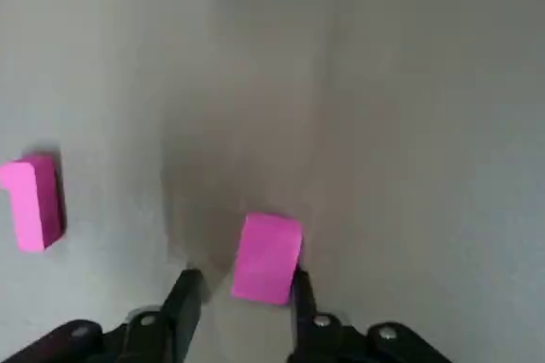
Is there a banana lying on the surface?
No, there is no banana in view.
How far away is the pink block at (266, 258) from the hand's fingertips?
around 2.3 cm
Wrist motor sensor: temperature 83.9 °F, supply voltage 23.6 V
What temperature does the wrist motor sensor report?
The wrist motor sensor reports a temperature of 83.9 °F.
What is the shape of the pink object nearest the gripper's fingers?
Roughly rectangular
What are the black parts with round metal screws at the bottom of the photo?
The gripper's fingers
